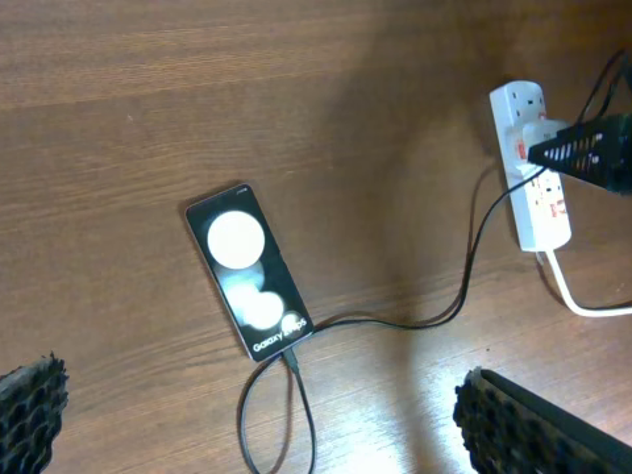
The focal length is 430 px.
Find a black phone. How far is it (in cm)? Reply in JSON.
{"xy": [233, 236], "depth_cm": 41.5}
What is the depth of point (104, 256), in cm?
39.0
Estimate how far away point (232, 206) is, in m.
0.419
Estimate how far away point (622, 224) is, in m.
0.588
